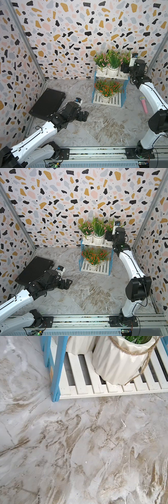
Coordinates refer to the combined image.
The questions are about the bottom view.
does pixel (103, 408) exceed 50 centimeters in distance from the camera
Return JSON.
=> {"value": false}
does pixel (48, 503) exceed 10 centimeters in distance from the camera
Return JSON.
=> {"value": true}
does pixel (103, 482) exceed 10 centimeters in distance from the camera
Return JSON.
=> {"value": true}
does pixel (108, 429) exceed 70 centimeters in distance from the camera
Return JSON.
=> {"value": false}
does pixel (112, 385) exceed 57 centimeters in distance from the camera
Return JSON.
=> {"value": false}
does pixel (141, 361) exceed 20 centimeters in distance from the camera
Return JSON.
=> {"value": true}
